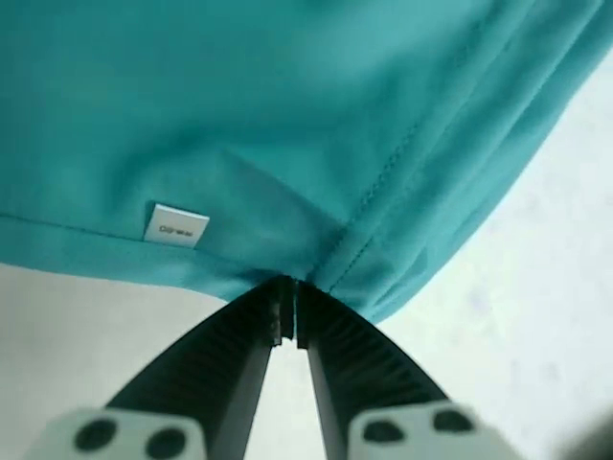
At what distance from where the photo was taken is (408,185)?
128mm

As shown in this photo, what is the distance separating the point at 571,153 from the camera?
0.131 metres

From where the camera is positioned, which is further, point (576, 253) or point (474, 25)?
point (576, 253)

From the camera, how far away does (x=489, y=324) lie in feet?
0.491

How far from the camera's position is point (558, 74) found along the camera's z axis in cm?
12.1

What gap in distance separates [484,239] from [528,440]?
0.087 meters

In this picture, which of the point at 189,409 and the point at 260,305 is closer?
the point at 189,409

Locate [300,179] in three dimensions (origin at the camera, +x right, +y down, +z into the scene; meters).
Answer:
(-0.005, -0.015, 0.127)

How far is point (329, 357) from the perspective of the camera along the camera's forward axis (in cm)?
9.9

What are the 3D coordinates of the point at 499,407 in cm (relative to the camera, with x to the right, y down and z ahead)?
(6.8, 6.6, 16.1)

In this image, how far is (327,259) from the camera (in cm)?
13.5

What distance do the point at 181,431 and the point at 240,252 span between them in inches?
2.68

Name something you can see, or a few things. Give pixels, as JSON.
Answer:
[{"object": "teal shirt", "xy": [288, 114]}]

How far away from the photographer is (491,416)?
0.532ft

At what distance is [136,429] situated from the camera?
0.237 feet

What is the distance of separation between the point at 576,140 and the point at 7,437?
0.226m

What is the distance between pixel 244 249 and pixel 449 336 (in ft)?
0.254

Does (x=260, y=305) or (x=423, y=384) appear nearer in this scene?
(x=423, y=384)
